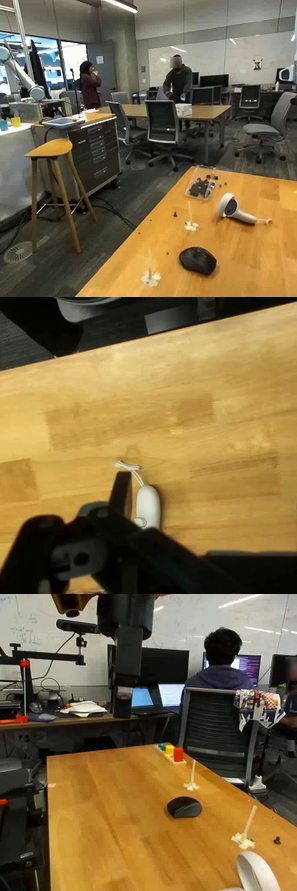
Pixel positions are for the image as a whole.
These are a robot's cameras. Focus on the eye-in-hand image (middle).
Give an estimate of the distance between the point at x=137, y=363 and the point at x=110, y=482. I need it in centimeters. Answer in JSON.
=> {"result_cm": 20.1}
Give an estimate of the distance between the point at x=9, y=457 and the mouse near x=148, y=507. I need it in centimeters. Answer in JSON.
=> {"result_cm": 26.5}
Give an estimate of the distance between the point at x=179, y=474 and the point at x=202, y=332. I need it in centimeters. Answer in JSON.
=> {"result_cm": 21.7}
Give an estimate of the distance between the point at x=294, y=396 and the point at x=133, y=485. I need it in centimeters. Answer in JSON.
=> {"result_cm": 28.1}
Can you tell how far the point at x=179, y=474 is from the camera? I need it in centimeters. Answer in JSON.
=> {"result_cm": 50.4}
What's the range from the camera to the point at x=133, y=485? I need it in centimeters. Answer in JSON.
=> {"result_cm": 52.3}
